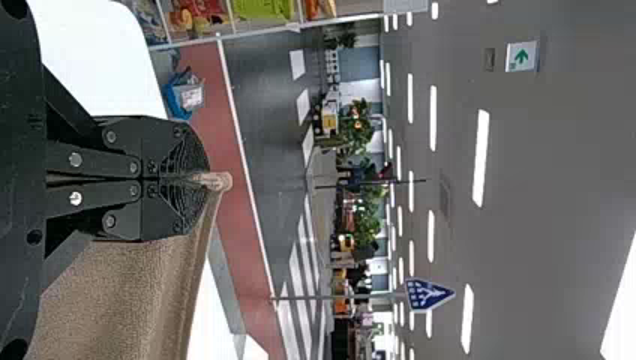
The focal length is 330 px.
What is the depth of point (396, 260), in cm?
1184.1
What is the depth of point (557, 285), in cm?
280.0
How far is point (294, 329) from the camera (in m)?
4.846
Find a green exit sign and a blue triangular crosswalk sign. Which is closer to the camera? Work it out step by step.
Green exit sign: at (521, 56), depth ≈ 269.0 cm
Blue triangular crosswalk sign: at (429, 296), depth ≈ 340.7 cm
Compare the depths: 269.0 < 340.7
Answer: green exit sign
